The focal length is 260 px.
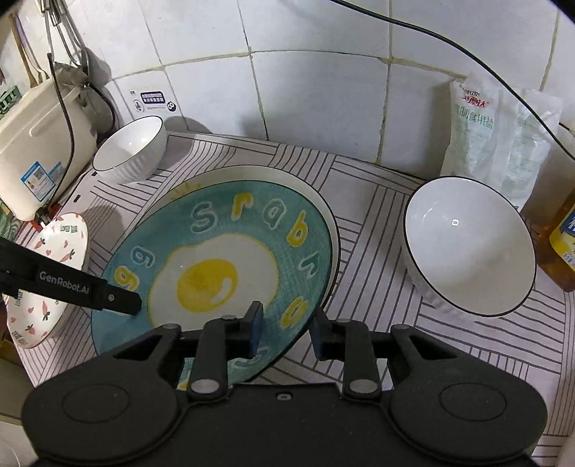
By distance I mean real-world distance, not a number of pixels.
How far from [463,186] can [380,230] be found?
8.9 centimetres

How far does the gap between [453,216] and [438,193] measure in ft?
0.092

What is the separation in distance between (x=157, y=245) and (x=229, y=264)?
7.3 centimetres

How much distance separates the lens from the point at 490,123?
5.95 inches

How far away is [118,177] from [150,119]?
10.4 centimetres

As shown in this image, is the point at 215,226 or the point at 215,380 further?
the point at 215,226

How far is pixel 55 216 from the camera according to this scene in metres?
0.343

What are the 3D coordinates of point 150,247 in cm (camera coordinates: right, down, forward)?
(-12.3, -0.1, 22.5)

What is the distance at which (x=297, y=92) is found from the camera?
0.263 m

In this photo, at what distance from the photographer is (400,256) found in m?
0.223

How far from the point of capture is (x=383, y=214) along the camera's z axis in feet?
0.817

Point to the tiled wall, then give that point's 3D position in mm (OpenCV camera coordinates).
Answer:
[316,89], at (35, -170, 250)

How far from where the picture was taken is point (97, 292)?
0.530 ft

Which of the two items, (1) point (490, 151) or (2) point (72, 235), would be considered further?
(2) point (72, 235)

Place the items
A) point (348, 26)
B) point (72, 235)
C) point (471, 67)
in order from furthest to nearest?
point (72, 235)
point (348, 26)
point (471, 67)

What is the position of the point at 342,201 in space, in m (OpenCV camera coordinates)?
(0.059, -0.047, 0.264)

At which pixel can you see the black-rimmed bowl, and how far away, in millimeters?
(470, 248), 205 millimeters

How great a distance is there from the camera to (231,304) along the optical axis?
0.660ft

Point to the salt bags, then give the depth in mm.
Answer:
(499,143), 154 mm

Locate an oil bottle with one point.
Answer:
(564, 248)

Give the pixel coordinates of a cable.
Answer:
(467, 54)

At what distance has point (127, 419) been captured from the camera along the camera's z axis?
4.0 centimetres
